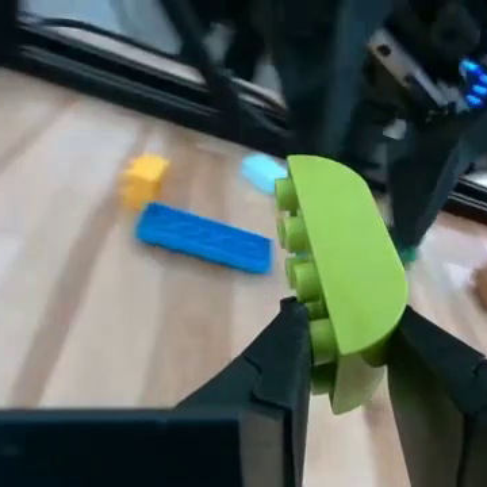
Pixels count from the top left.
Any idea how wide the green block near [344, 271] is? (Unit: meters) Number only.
0.024
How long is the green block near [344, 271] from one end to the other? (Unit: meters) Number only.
0.063
